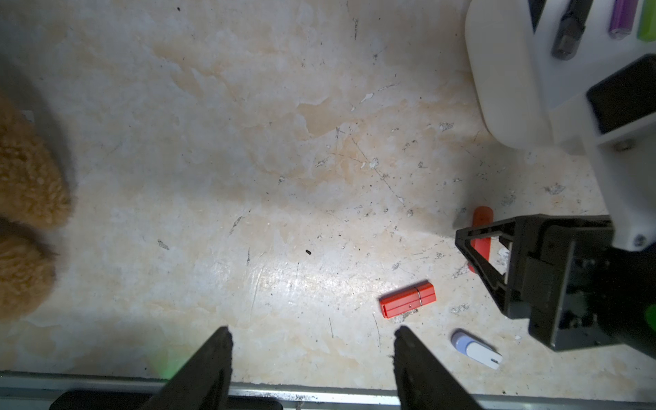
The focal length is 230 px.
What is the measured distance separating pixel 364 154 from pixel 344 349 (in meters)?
0.180

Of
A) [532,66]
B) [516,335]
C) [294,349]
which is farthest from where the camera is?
[516,335]

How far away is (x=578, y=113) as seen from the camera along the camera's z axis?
131mm

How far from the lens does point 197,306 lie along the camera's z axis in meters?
0.205

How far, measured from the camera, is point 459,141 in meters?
0.227

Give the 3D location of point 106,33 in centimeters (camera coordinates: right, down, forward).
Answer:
(-17.2, -12.5, 17.5)

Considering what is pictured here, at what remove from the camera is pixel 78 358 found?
0.639ft

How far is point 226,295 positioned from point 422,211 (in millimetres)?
199

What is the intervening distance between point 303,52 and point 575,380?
44.6 centimetres

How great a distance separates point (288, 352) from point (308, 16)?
285mm

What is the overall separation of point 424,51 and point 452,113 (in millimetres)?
59

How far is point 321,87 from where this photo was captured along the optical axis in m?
0.203

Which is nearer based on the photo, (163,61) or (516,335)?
(163,61)

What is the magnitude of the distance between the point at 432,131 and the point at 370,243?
0.116 m

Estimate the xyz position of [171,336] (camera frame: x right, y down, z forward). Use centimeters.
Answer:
(-14.2, 11.0, 20.5)

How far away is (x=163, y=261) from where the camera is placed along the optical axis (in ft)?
0.647

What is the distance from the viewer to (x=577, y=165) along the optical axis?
0.813ft

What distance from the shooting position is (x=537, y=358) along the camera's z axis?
266 millimetres

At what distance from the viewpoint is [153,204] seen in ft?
0.629

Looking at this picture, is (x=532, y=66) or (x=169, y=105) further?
(x=169, y=105)

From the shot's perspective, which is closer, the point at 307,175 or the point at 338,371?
the point at 307,175

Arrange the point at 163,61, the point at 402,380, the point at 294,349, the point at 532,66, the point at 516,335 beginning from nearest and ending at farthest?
the point at 402,380
the point at 532,66
the point at 163,61
the point at 294,349
the point at 516,335

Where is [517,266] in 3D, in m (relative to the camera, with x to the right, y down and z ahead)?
(0.117, 0.035, 0.146)
